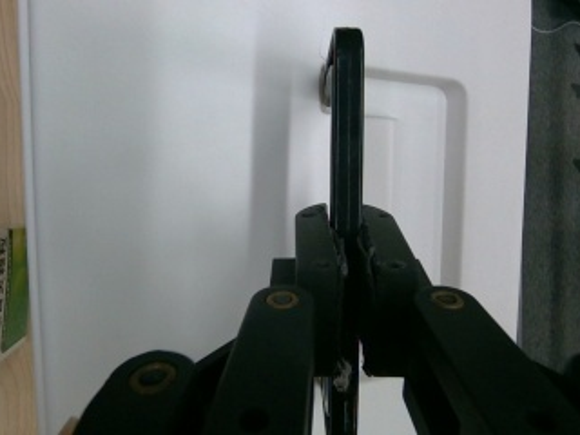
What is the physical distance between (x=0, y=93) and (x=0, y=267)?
133mm

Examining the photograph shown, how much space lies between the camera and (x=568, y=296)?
4.153ft

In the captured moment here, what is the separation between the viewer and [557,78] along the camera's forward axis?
4.039 ft

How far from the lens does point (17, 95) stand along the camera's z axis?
11.68 inches

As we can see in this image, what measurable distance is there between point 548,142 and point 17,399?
1.443m

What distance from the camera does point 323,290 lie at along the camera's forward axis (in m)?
0.074

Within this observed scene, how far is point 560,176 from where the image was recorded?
4.086ft

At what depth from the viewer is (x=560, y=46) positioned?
1231mm

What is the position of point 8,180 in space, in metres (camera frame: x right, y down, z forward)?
(-0.205, -0.027, 0.296)

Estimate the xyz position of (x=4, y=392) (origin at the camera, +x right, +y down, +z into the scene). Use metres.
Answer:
(-0.209, 0.128, 0.298)

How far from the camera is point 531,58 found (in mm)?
1200

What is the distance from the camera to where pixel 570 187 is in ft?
4.127
